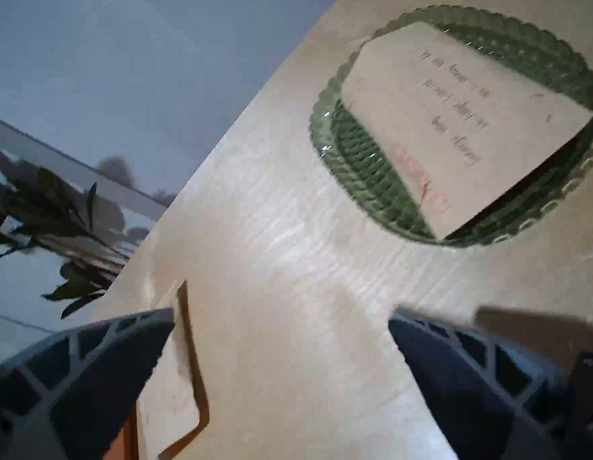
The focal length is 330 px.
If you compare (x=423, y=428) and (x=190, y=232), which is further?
(x=190, y=232)

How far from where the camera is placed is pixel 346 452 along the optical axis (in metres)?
0.176

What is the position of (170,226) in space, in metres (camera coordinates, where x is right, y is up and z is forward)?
(-0.197, 0.004, 0.498)

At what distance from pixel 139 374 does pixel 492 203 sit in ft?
0.593

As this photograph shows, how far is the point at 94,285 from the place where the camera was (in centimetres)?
139.5

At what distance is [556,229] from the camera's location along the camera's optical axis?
147 millimetres

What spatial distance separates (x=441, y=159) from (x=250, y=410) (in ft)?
0.717

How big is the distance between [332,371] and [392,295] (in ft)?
0.203

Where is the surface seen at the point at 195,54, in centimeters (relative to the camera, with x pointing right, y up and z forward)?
(-44.1, 77.6, 135.6)

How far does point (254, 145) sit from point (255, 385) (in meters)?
0.277

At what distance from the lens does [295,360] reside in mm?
228

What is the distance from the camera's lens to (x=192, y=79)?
141.9 cm

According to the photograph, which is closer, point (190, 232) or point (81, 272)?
point (190, 232)

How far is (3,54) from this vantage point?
1069mm

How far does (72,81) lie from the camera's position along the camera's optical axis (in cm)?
124.7

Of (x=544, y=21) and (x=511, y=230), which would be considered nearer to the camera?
(x=511, y=230)

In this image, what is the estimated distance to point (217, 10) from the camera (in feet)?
3.789
